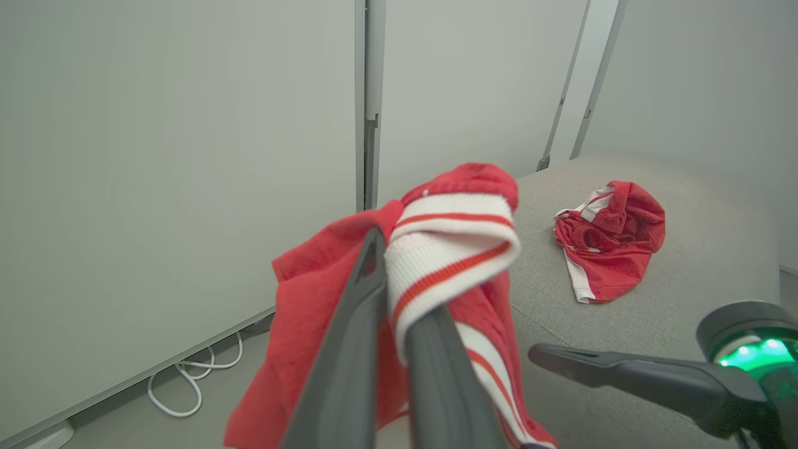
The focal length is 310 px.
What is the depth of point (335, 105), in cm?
64.6
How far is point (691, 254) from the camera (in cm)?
50.2
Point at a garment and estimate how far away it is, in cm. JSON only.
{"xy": [608, 231], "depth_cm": 44.4}
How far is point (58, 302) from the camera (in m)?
0.44
